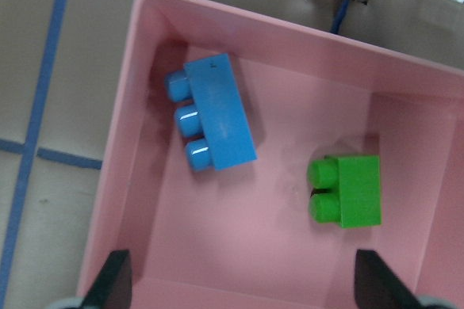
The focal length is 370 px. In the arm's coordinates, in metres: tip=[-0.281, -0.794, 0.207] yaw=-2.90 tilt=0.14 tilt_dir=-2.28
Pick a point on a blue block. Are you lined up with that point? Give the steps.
Blue block: pixel (216, 116)
Spot straight below the gripper: (207, 176)
Gap right in the picture: about 0.005 m
Gap up in the picture: about 0.059 m
Picture right, in the arm's axes = (cos(yaw), sin(yaw)) = (cos(-2.90), sin(-2.90)) = (-0.971, -0.239)
Picture up, in the arm's axes = (-sin(yaw), cos(yaw)) = (0.239, -0.971)
Move = gap right * picture right + gap up * picture up = 0.005 * (-0.971, -0.239) + 0.059 * (0.239, -0.971) = (0.009, -0.058) m
Target = tip + move = (-0.281, -0.794) + (0.009, -0.058) = (-0.272, -0.852) m
Distance to move = sqrt(0.009^2 + (-0.058)^2) = 0.059 m
Lined up (within 0.02 m)? 0.059 >= 0.02, so no
